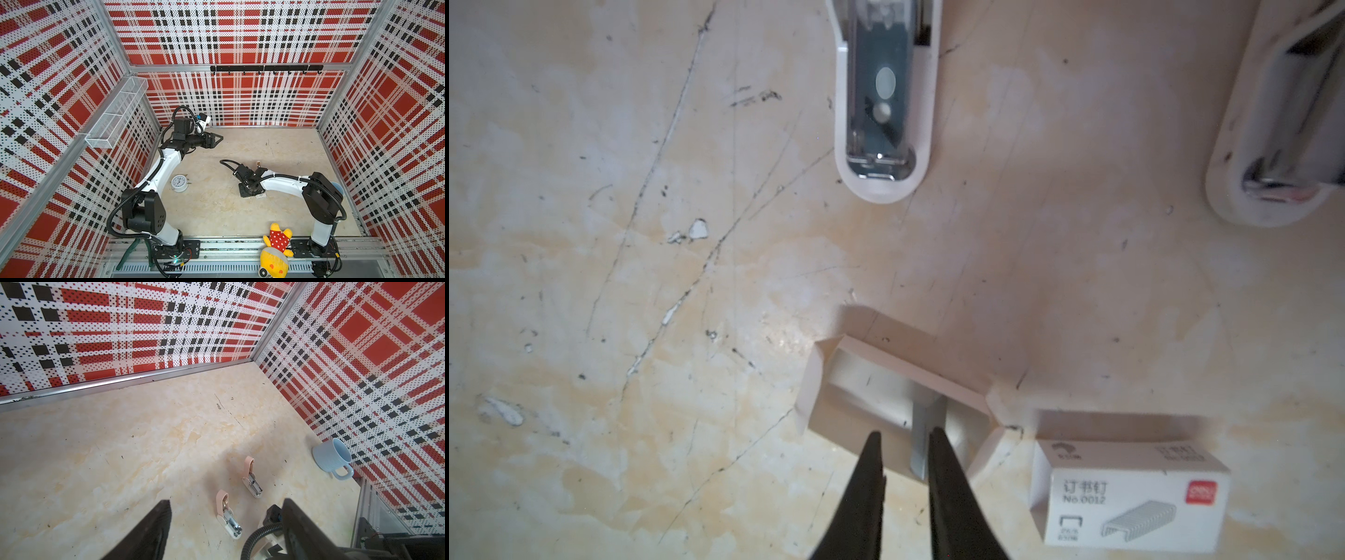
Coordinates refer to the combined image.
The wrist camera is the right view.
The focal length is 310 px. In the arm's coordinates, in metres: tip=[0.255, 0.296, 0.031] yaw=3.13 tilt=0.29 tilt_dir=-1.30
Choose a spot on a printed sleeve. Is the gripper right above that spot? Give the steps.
Printed sleeve: at (1127, 499)
Spot straight below the gripper: (902, 423)
Offset right in the picture ≈ 0.072 m
Offset up in the picture ≈ -0.017 m
Picture right, in the arm's axes = (cos(yaw), sin(yaw)) = (cos(3.13), sin(3.13)) = (-1.000, 0.012)
Picture up, in the arm's axes = (-sin(yaw), cos(yaw)) = (-0.012, -1.000)
Move = offset right * picture right + offset up * picture up = 0.072 * (-1.000, 0.012) + (-0.017) * (-0.012, -1.000) = (-0.072, 0.018) m
Goal = tip + move = (0.255, 0.296) + (-0.072, 0.018) = (0.183, 0.314) m
Distance to move = sqrt((-0.072)^2 + 0.018^2) = 0.074 m
Lined up (within 0.02 m)? 0.074 >= 0.02, so no
